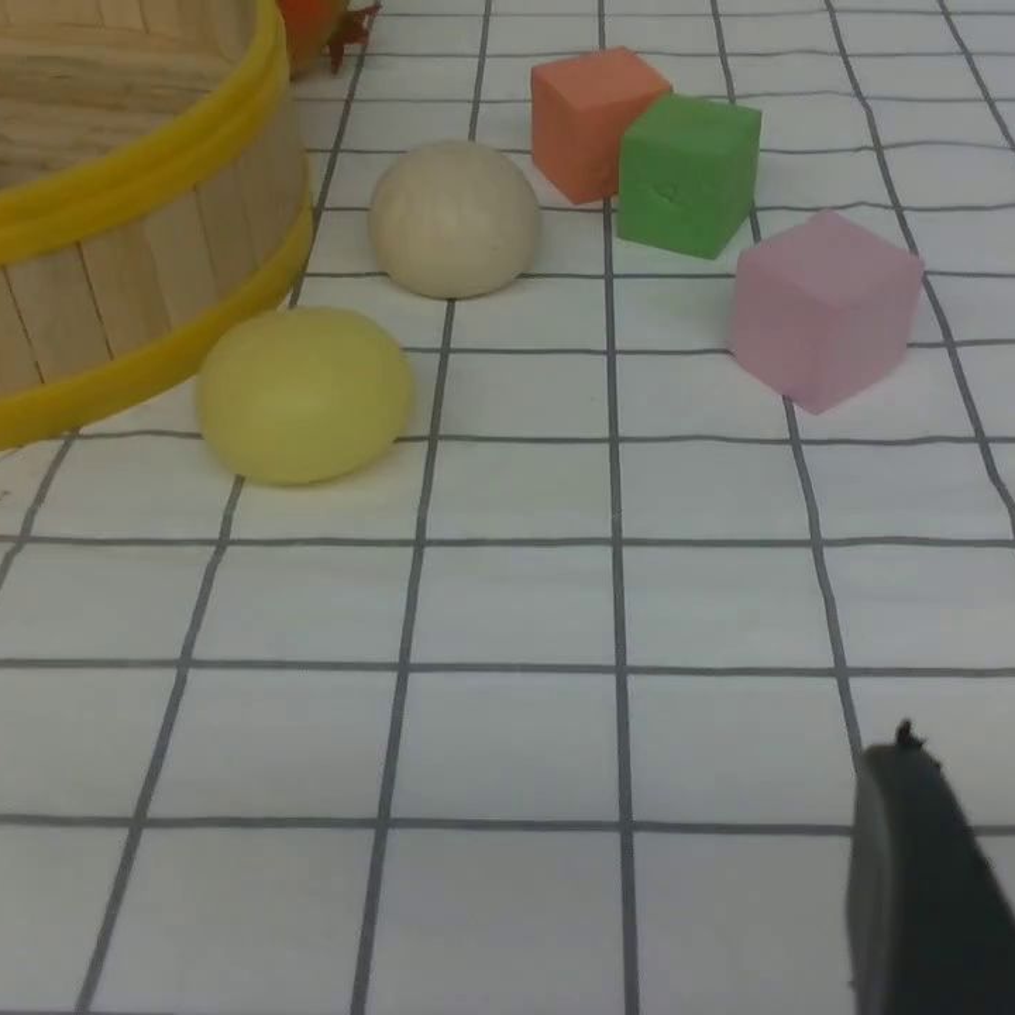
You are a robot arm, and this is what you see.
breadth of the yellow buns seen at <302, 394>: 0.054 m
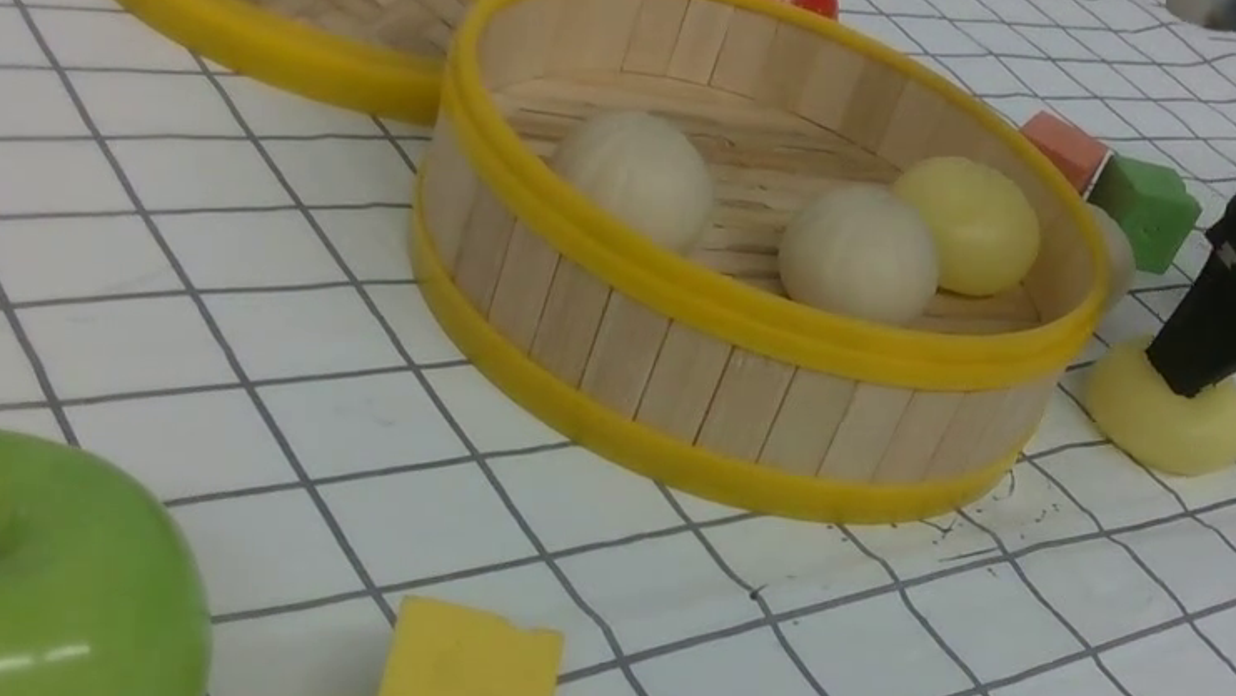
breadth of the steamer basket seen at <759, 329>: 0.198 m
